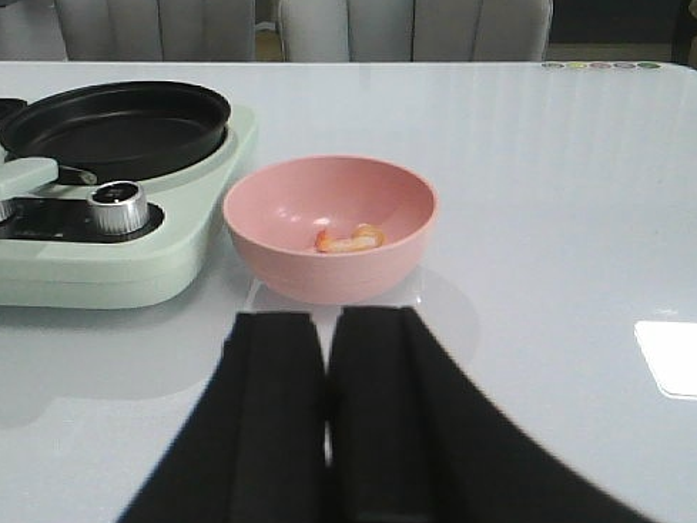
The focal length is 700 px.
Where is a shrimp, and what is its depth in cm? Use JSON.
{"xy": [368, 237], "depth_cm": 45.0}
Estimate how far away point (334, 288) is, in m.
0.389
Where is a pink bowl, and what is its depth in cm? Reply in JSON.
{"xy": [277, 208], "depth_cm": 47.1}
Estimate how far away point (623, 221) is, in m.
0.516
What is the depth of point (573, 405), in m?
0.351
